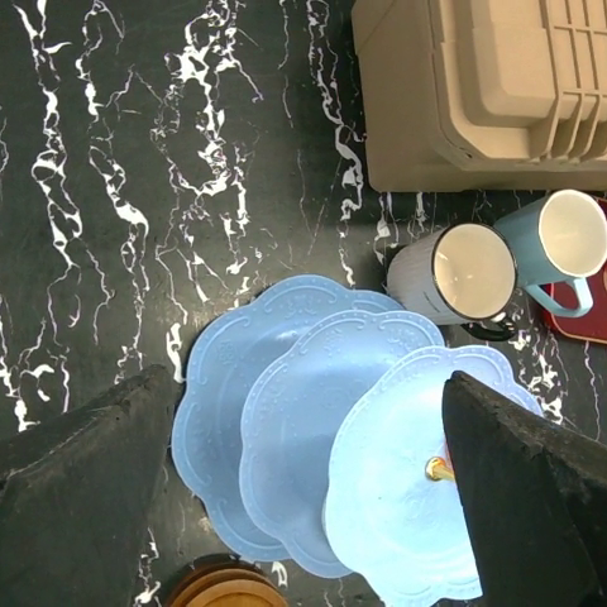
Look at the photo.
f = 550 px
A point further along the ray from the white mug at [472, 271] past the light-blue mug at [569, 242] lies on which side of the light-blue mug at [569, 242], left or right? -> right
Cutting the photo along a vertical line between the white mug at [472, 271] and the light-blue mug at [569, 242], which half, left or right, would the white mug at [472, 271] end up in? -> left
